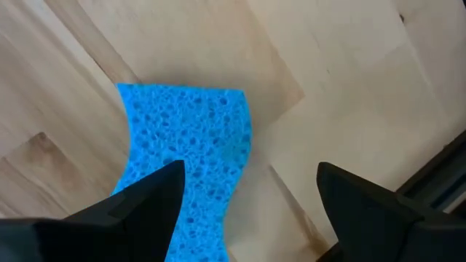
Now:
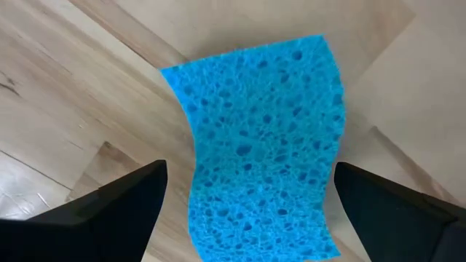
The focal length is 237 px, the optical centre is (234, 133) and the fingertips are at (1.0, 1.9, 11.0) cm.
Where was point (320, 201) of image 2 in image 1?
[222, 215]
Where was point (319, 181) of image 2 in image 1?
[223, 198]
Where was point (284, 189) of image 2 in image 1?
[195, 201]
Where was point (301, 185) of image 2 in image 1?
[208, 200]
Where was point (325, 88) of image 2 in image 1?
[239, 128]
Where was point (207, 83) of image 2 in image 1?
[153, 103]
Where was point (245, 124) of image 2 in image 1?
[175, 142]
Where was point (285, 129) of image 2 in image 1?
[204, 152]
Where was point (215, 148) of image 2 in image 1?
[146, 156]
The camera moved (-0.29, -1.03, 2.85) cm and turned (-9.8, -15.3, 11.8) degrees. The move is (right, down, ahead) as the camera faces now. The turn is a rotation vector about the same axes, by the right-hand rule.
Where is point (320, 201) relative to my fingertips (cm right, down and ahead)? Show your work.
Match in image 1: (222, 215)
Lens distortion: small
With the camera's turn undone = (222, 215) rotated by (9.8, 15.3, -11.8) degrees = (298, 168)
Parallax in y = 168 - 201 = -33 px
Pixels from centre = 168 - 133 = 35 px
Depth = (focal length × move down - pixels from centre × move ahead) / parallax = (237 × (-1.03) - 35 × 2.85) / (-33) = (-244.11 - 99.75) / (-33) = -343.86 / (-33) = 10.4 cm
Right of the camera = (x - centre x) × depth / focal length = (320 - 234) × 10.4 / 237 = 3.8 cm
Down from the camera = (y - centre y) × depth / focal length = (201 - 133) × 10.4 / 237 = 3.0 cm
From the fingertips = (right, down, depth) - fingertips = (3.8, 3.0, 10.4) - (1.0, 1.9, 11.0) = (2.8, 1.1, -0.6) cm
Between the fingers? maybe
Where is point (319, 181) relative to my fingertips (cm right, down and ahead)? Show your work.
Match in image 1: (223, 198)
Lens distortion: small
With the camera's turn undone = (223, 198) rotated by (9.8, 15.3, -11.8) degrees = (296, 152)
Parallax in y = 152 - 181 = -29 px
Pixels from centre = 152 - 133 = 19 px
Depth = (focal length × move down - pixels from centre × move ahead) / parallax = (237 × (-1.03) - 19 × 2.85) / (-29) = (-244.11 - 54.15) / (-29) = -298.26 / (-29) = 10.3 cm
Right of the camera = (x - centre x) × depth / focal length = (319 - 234) × 10.3 / 237 = 3.7 cm
Down from the camera = (y - centre y) × depth / focal length = (181 - 133) × 10.3 / 237 = 2.1 cm
From the fingertips = (right, down, depth) - fingertips = (3.7, 2.1, 10.3) - (1.0, 1.9, 11.0) = (2.7, 0.2, -0.7) cm
Between the fingers? maybe
